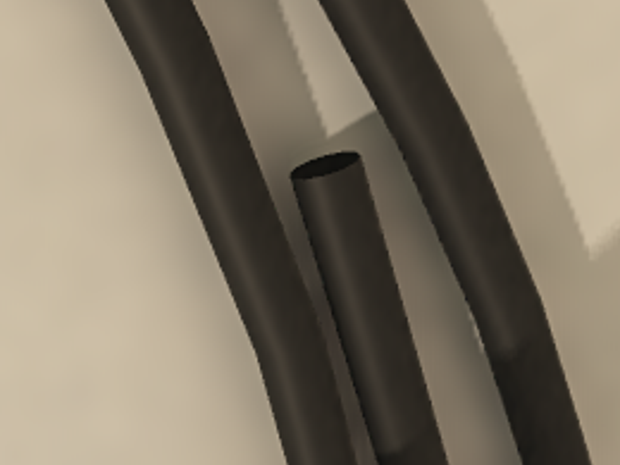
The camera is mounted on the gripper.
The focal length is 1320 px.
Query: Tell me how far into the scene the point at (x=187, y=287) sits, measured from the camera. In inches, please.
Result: Approx. 4.8 in.
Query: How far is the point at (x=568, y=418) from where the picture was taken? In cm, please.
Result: Approx. 13.1 cm.
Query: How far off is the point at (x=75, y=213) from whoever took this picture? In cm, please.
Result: Approx. 11.6 cm.
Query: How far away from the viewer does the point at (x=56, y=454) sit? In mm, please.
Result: Approx. 120 mm.
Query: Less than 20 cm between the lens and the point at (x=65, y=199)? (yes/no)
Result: Yes.
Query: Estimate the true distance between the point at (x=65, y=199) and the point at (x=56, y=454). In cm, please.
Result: Approx. 2.4 cm.
